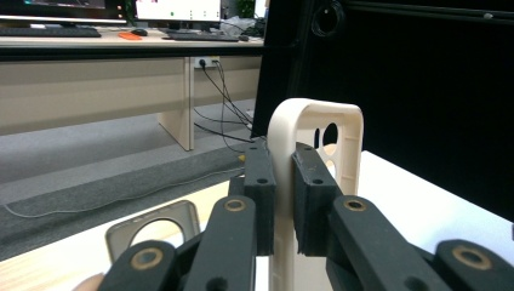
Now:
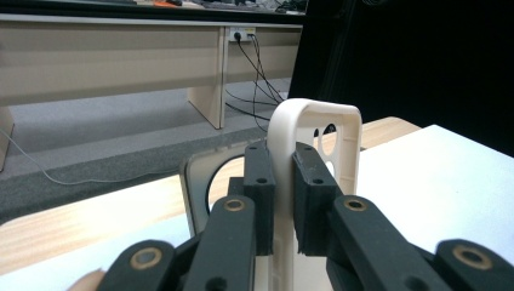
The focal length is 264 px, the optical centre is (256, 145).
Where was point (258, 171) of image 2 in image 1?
on the gripper
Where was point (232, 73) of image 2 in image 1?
[199, 97]
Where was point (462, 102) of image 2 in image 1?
[402, 122]
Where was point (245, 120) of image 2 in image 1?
[214, 140]
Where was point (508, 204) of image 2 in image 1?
[408, 221]
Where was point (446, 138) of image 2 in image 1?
[373, 164]
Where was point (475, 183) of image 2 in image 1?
[387, 205]
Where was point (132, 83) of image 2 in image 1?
[99, 111]
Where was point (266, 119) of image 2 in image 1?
[235, 137]
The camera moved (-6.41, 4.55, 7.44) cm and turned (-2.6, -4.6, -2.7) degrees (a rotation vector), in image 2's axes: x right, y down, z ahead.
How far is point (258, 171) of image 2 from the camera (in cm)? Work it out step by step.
Same point in image 1: it moves with the camera, so can't triangulate
Depth by eye ~ 8.7 cm
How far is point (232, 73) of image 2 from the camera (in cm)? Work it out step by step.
Same point in image 1: (199, 97)
Lens distortion: small
Corrected for the turn = (199, 97) rotated by (2.6, 4.6, 2.7) degrees = (223, 83)
Parallax in y = 83 - 73 = 10 px
Pixels from centre = 83 - 145 = -62 px
Depth = (focal length * move down - pixels from centre * move ahead) / parallax = (264 * 4.55 - (-62) * 7.44) / 10 = (1201.2 - (-461.28)) / 10 = 1662.48 / 10 = 166.2 cm
